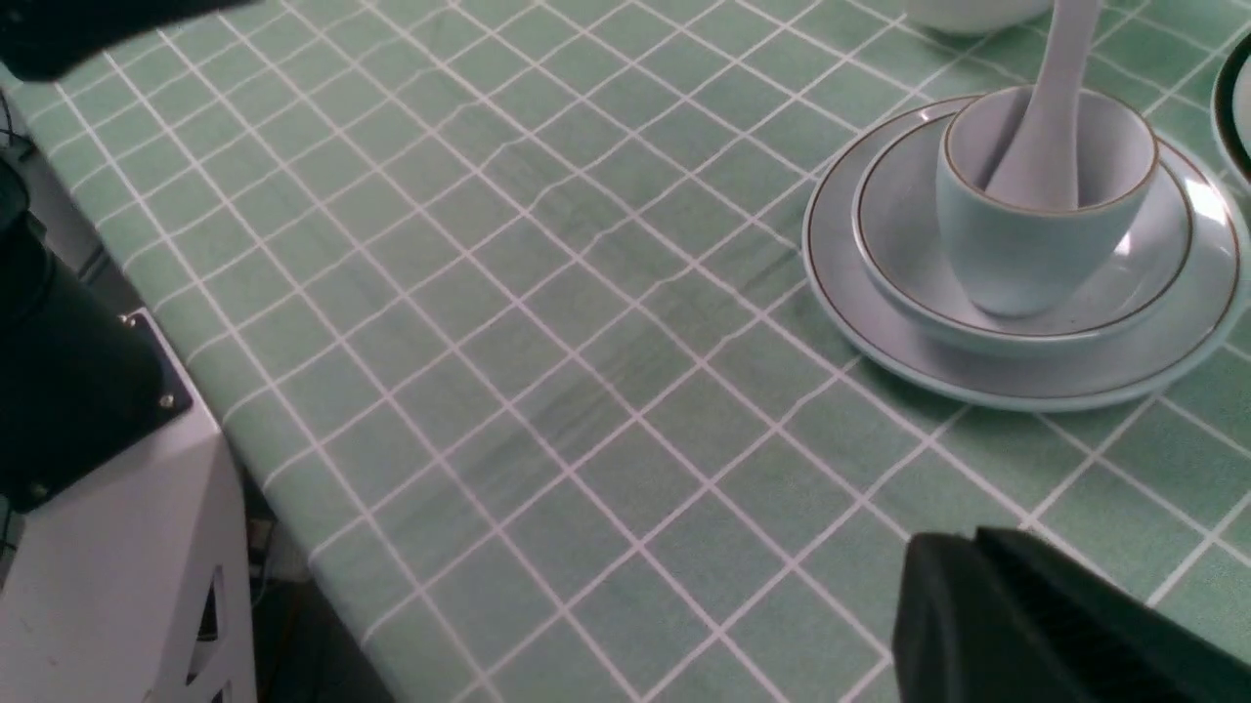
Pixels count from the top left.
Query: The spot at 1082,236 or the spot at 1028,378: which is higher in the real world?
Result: spot at 1082,236
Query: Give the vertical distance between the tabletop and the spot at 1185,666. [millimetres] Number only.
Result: 251
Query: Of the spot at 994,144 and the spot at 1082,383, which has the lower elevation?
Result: spot at 1082,383
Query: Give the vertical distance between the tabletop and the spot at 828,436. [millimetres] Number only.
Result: 0
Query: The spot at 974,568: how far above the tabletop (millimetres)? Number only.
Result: 240
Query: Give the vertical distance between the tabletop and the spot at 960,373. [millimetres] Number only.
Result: 19
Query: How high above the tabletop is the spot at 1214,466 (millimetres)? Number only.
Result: 0
